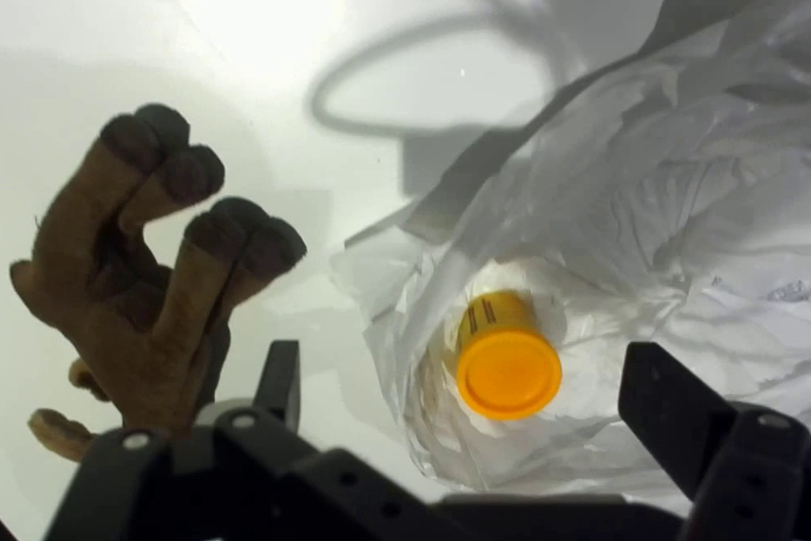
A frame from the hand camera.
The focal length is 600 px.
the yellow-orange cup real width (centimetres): 5
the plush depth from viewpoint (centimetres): 31
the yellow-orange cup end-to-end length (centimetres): 7
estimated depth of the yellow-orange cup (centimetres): 30
